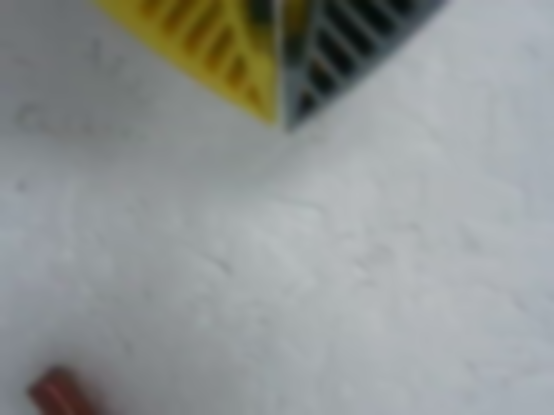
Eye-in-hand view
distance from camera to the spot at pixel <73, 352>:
16.1 cm
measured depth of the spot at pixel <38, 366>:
16.2 cm
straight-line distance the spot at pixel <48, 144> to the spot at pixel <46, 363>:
9.0 cm
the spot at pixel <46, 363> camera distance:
16.1 cm
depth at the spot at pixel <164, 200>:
15.8 cm
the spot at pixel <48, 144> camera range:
15.8 cm
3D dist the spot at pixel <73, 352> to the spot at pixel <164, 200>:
7.3 cm
